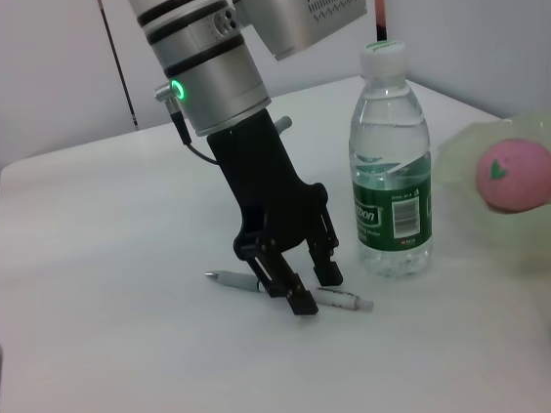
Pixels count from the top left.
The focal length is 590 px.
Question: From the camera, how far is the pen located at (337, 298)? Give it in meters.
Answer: 0.457 m.

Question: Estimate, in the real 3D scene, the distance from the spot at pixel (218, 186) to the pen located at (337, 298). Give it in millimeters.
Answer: 263 mm.

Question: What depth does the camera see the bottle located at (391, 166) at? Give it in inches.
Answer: 16.5 in.

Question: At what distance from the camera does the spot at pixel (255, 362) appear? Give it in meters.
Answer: 0.411 m.

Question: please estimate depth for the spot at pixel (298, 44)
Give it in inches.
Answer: 13.9 in.

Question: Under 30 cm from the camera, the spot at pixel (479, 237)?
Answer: No.

